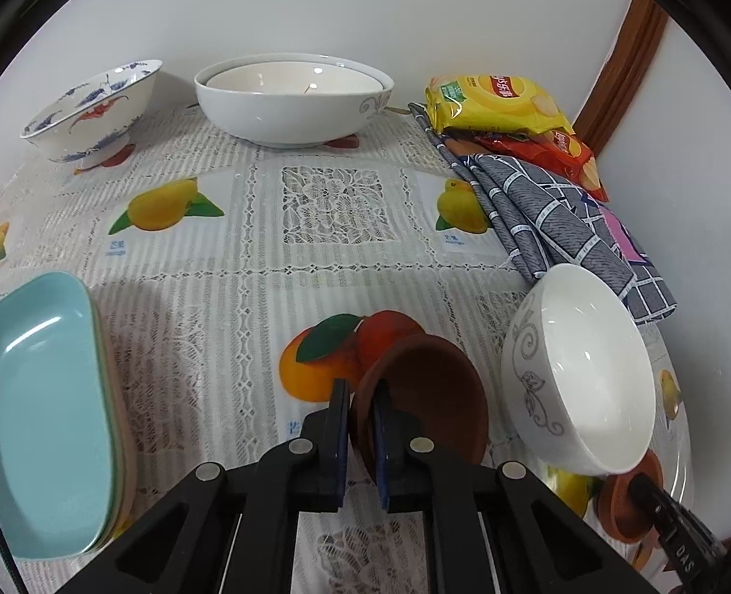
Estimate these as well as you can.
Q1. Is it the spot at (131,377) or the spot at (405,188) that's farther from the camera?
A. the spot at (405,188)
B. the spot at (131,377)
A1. A.

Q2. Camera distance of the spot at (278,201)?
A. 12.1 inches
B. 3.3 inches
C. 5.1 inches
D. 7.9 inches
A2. D.

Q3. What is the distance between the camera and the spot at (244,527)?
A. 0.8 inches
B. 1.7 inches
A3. B.

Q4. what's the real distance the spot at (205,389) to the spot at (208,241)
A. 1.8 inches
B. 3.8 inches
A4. B.

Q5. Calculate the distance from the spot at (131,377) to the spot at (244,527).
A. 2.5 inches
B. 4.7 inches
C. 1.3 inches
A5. B.

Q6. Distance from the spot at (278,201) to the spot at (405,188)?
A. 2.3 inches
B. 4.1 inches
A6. B.

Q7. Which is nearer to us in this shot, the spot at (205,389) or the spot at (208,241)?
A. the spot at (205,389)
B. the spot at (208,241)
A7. A.

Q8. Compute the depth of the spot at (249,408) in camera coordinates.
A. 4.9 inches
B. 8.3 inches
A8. A.

